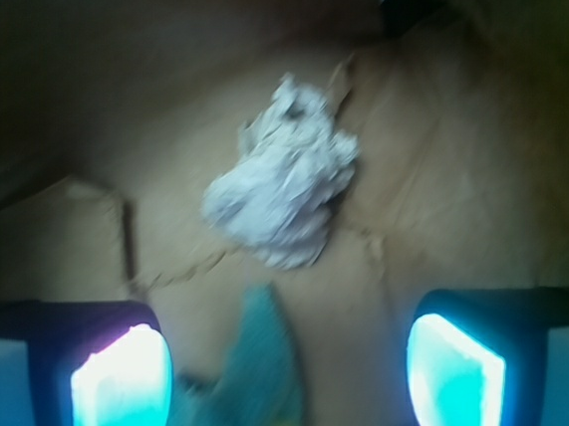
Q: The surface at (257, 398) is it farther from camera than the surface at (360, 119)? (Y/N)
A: N
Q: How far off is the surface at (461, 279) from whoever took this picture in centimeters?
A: 13.9 centimetres
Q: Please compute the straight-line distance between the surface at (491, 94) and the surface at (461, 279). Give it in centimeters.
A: 7.6 centimetres
